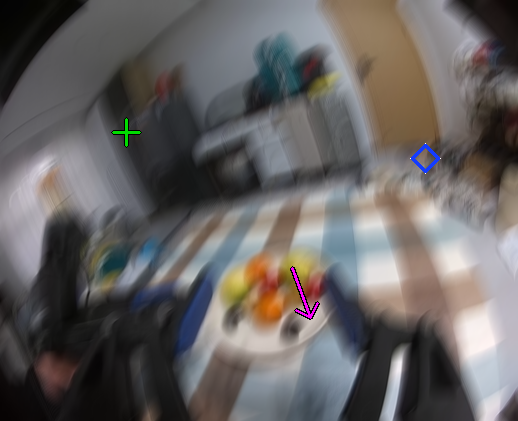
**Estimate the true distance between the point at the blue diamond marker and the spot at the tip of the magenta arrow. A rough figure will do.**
about 1976 mm

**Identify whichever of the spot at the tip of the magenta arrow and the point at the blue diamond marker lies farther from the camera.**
the point at the blue diamond marker

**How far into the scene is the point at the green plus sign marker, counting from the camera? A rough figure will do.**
about 2088 mm

